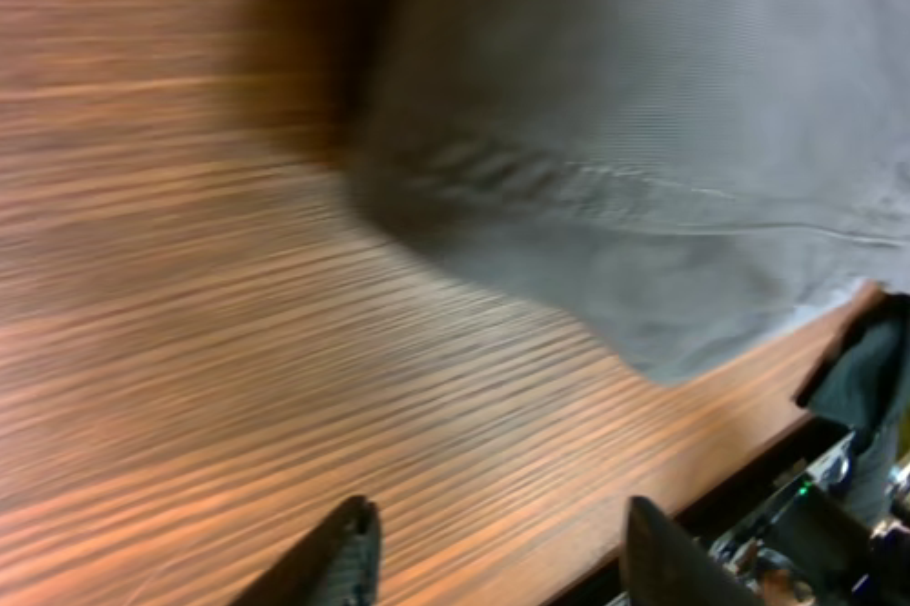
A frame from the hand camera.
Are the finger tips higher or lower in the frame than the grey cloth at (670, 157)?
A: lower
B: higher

A

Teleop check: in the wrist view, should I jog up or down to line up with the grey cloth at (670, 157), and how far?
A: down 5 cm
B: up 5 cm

B

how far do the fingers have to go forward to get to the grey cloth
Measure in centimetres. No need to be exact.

3 cm

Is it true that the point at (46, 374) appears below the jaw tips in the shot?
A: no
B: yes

A

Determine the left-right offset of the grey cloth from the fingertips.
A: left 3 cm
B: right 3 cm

B

